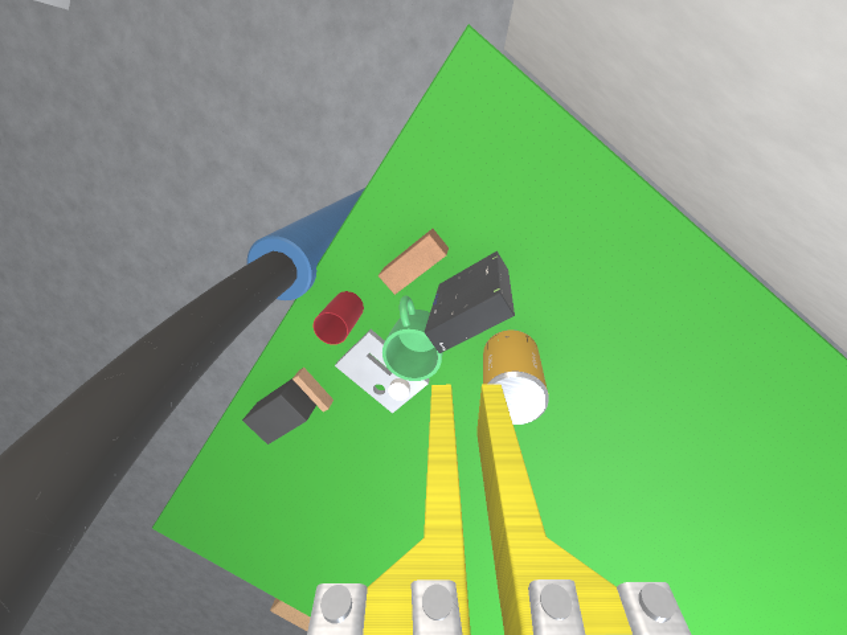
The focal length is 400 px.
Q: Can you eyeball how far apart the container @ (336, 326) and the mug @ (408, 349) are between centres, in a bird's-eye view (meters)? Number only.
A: 0.106
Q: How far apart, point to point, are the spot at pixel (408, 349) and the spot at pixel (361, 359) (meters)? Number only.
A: 0.071
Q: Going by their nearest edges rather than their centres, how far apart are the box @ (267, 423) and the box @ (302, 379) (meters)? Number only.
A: 0.014
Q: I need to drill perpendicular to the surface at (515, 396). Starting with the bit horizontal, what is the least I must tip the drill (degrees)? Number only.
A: 90
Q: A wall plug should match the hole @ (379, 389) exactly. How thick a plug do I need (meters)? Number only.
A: 0.019
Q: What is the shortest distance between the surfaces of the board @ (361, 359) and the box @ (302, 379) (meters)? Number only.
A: 0.051
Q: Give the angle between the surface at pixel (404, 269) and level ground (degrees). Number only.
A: 0
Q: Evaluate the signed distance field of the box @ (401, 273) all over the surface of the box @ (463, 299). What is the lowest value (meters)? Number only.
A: 0.030
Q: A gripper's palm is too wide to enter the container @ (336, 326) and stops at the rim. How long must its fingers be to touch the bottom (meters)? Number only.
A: 0.067
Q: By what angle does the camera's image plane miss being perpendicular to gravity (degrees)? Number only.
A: 27
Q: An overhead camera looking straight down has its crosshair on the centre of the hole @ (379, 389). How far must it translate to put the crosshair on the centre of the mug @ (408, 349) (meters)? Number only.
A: 0.114
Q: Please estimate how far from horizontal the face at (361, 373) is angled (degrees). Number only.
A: 0
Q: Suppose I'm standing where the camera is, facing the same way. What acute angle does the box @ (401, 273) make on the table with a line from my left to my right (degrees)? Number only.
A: 40
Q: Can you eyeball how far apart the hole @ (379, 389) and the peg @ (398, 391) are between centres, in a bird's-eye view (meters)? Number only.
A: 0.034
